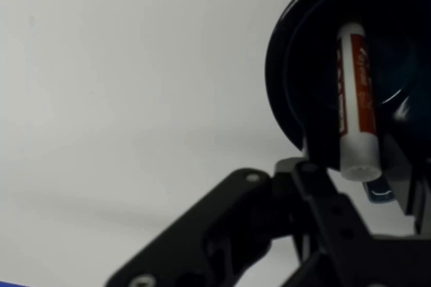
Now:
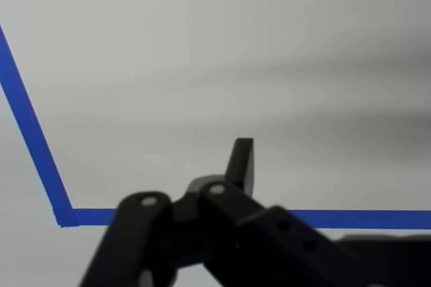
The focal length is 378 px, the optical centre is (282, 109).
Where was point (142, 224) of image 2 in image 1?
on the gripper
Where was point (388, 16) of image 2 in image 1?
[251, 121]
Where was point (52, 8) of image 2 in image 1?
out of view
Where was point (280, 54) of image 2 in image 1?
[135, 132]
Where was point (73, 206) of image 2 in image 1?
out of view
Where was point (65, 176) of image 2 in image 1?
out of view
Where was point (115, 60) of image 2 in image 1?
out of view
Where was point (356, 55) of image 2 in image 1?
[214, 152]
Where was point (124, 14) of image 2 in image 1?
out of view
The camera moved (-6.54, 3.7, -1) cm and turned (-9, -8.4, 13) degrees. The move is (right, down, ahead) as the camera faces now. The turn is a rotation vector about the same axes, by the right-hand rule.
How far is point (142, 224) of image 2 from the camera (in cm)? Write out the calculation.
Match in image 1: it moves with the camera, so can't triangulate
Depth ≈ 9.8 cm
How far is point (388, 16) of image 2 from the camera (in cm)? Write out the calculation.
Match in image 1: (251, 121)
Lens distortion: small
Without the rotation = (251, 121) rotated by (9, 8.4, -13) degrees = (303, 62)
Disparity in x = 303 - 388 = -85 px
Pixels from centre = 303 - 282 = 21 px
Depth = (focal length × move right - pixels from centre × move ahead) / disparity = (378 × (-6.54) - 21 × (-1)) / (-85) = (-2472.12 - (-21)) / (-85) = -2451.12 / (-85) = 28.8 cm
